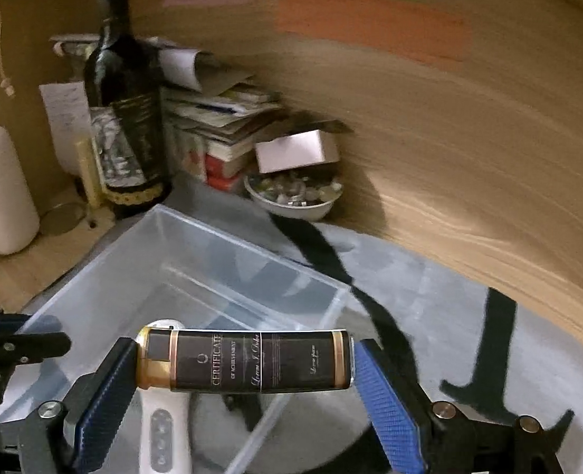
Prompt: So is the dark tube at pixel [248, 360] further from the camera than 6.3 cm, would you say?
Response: yes

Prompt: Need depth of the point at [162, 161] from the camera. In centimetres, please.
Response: 31 cm

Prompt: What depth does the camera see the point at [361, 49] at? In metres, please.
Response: 0.30 m

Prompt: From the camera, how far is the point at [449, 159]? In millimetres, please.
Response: 325 mm

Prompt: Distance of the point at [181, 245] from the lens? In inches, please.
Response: 10 in

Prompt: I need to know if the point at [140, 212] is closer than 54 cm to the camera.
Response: yes

